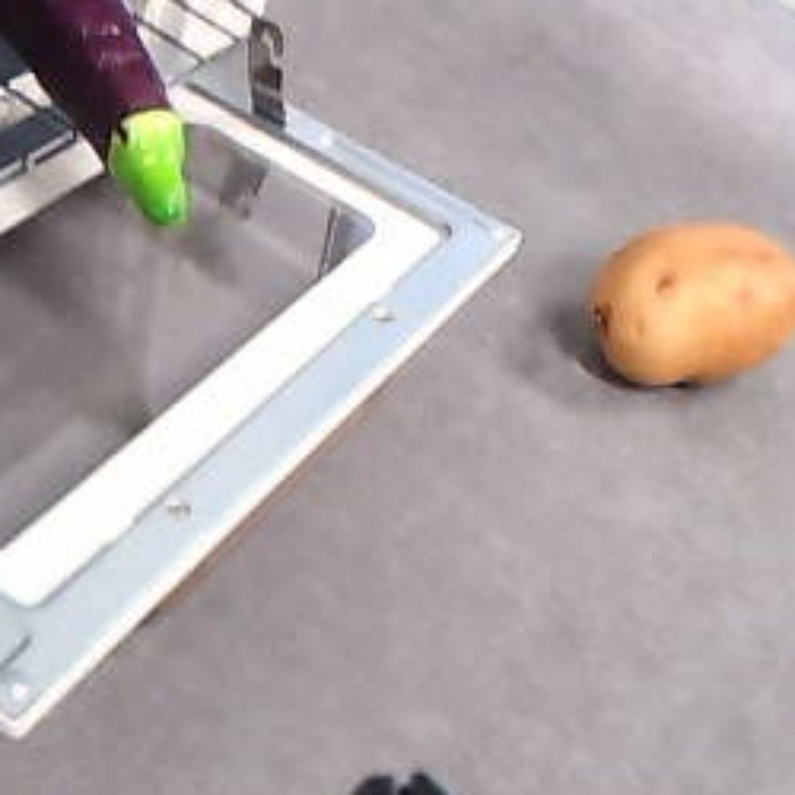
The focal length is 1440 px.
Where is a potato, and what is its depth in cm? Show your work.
Location: (694, 300)
Endpoints: (701, 224), (701, 380)
Apparent size = 380 − 224 = 156 px
Real size ≈ 6.1 cm
Depth = focal length × real size ÷ apparent size = 1440 × 6.1 ÷ 156 = 56.3 cm
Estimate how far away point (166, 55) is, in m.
0.572
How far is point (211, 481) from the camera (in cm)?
41.7
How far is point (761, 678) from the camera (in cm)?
49.4
